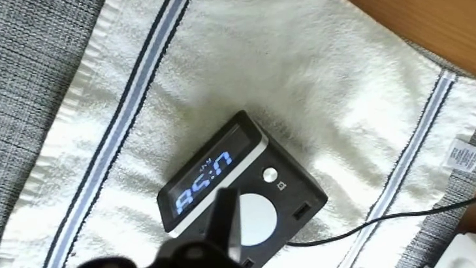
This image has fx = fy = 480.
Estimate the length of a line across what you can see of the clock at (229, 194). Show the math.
Real size ≈ 9.9 cm
Endpoints: (192, 157), (281, 247)
Size in the image = sqrt((281 - 192)^2 + (247 - 157)^2) = 127 px
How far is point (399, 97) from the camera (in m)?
0.394
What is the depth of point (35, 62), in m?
0.349
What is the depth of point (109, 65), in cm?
35.5
